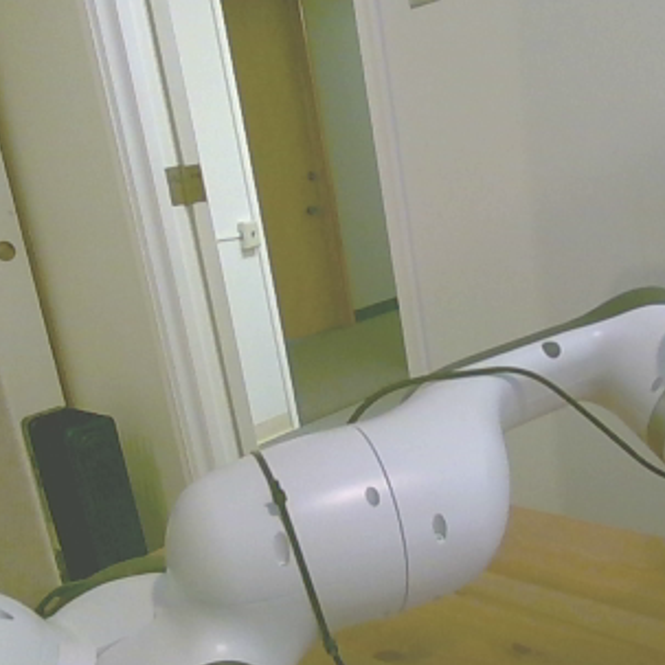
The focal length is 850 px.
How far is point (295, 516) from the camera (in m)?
0.417
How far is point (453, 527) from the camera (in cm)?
44.3
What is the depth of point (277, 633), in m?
0.422
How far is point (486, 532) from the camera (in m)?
0.457
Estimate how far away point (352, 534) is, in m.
0.423
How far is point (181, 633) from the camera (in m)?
0.420
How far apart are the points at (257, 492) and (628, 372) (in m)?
0.290
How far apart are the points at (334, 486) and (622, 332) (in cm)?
27.2
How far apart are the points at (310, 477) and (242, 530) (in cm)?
4.2
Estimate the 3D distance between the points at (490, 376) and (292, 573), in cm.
19.4
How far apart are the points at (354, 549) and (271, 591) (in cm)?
4.4
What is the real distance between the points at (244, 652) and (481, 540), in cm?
13.2
